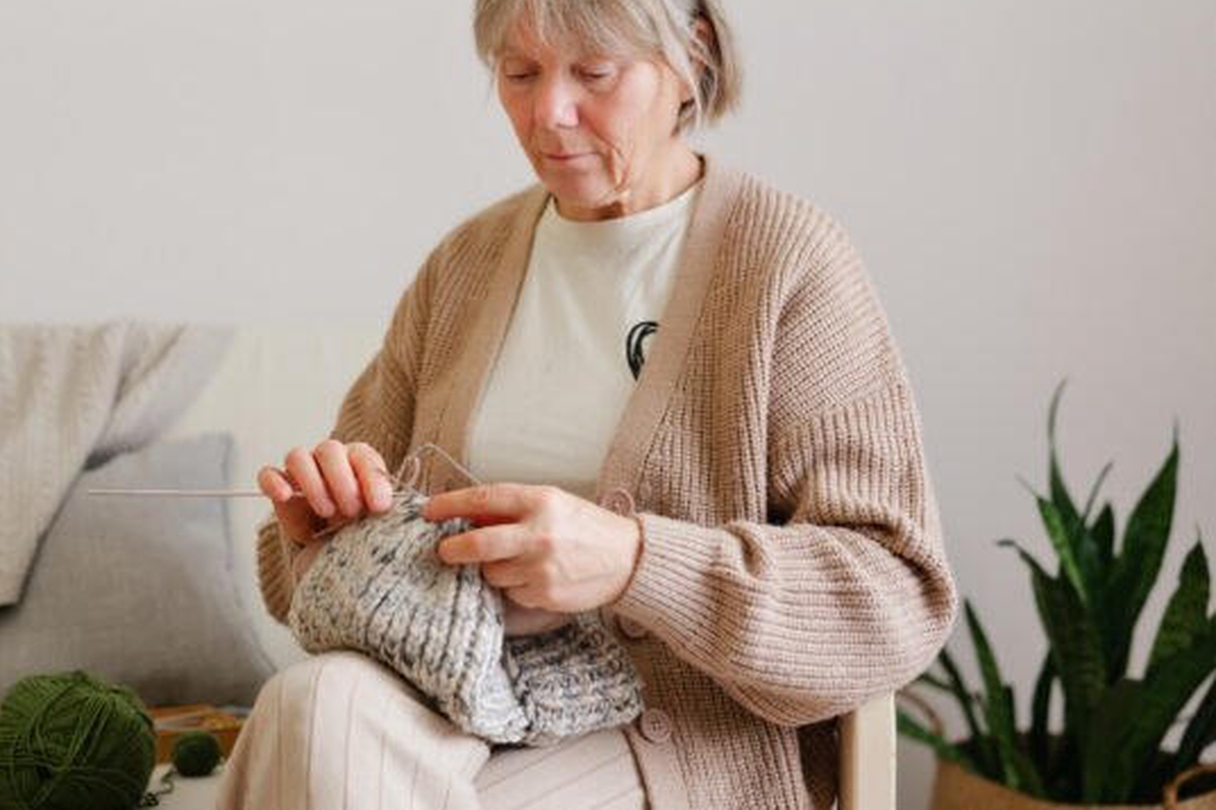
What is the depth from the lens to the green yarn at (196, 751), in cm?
183.0
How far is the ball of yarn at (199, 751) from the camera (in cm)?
183.0
